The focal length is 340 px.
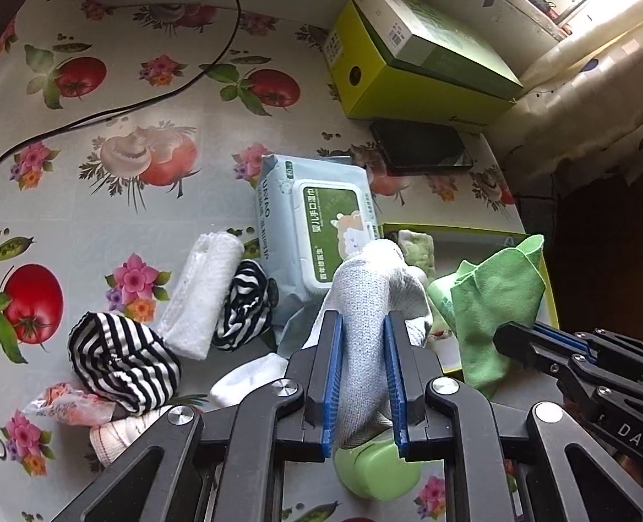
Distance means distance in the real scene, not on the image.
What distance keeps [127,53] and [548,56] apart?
2.171 feet

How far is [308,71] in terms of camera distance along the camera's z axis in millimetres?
410

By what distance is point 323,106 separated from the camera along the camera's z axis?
0.396 meters

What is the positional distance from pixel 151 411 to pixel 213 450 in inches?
6.97

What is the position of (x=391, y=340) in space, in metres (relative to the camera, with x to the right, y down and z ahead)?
(0.022, 0.025, 0.103)

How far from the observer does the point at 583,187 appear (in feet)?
2.724

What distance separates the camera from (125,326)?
0.710 ft

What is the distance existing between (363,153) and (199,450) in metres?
0.380

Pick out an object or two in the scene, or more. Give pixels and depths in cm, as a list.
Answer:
- wipes pack [318,224]: 26.1 cm
- white rolled cloth [202,290]: 24.8 cm
- pale grey sock [368,307]: 11.8 cm

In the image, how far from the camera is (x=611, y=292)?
78.8 cm

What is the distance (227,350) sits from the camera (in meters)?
0.250

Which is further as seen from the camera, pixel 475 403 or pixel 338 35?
pixel 338 35

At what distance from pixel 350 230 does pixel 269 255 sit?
0.069 metres

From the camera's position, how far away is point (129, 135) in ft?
0.940

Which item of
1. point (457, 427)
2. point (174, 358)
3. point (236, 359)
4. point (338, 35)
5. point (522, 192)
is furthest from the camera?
point (522, 192)

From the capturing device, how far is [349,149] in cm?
38.9

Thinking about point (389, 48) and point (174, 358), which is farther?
point (389, 48)

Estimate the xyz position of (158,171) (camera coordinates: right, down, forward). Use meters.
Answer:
(-0.158, -0.082, 0.289)
